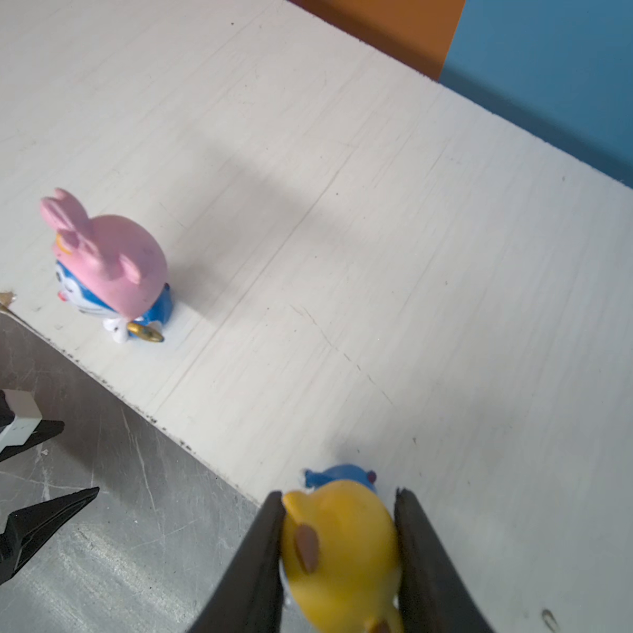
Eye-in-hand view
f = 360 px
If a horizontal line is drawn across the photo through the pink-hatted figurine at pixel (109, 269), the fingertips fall below it.
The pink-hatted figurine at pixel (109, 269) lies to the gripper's left.
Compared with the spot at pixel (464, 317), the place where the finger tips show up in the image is lower.
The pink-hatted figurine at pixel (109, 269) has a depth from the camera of 9.1 centimeters.
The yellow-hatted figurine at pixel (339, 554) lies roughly 2.1 centimeters from the fingertips.
